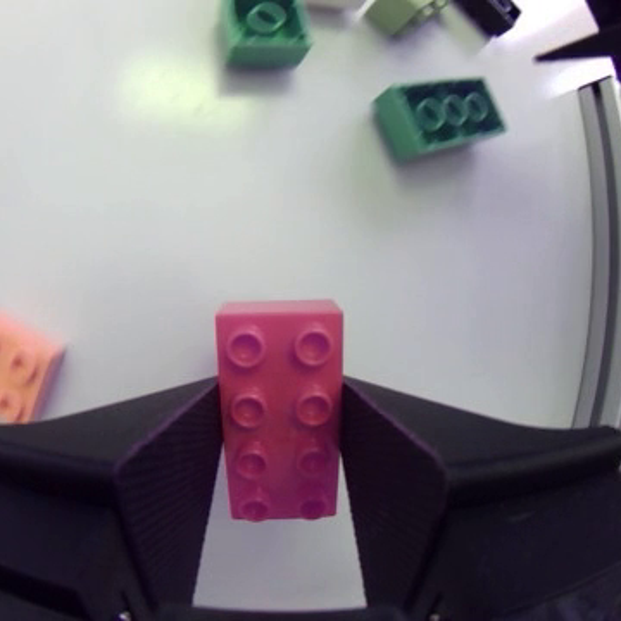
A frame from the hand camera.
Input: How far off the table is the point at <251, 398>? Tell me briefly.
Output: Relative to the table, the height of the point at <251, 398> is 52 millimeters.
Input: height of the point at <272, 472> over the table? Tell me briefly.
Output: Measured up from the table, the point at <272, 472> is at 51 millimeters.
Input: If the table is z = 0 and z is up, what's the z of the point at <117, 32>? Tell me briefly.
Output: The point at <117, 32> is 0 millimeters above the table.
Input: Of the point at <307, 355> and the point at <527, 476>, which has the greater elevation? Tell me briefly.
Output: The one that's higher is the point at <527, 476>.
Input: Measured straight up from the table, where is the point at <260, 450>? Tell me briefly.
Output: The point at <260, 450> is 52 millimeters above the table.
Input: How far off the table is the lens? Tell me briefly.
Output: The camera is 143 millimeters above the table.
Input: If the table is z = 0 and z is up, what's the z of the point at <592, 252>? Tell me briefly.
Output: The point at <592, 252> is 0 millimeters above the table.
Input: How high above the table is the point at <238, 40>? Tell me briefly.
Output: Relative to the table, the height of the point at <238, 40> is 21 millimeters.
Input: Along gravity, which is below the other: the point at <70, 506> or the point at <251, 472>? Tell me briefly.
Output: The one that's lower is the point at <251, 472>.
